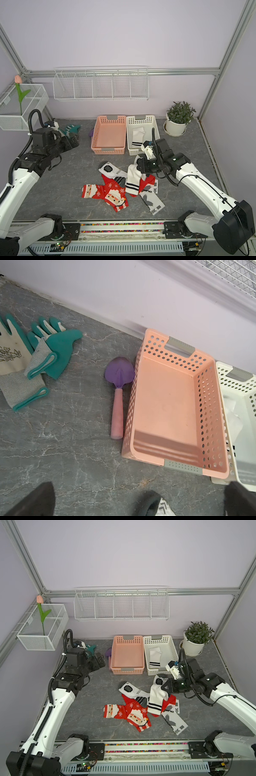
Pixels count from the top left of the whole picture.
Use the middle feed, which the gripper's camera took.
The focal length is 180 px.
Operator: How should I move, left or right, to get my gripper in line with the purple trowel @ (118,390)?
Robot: Left!
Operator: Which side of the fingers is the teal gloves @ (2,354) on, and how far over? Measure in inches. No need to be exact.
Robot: Roughly 10 in to the left.
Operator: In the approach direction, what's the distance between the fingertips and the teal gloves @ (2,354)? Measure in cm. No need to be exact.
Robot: Roughly 28 cm ahead of the tips.
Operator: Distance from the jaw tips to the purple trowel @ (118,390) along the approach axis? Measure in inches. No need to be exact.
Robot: About 12 in along the axis.
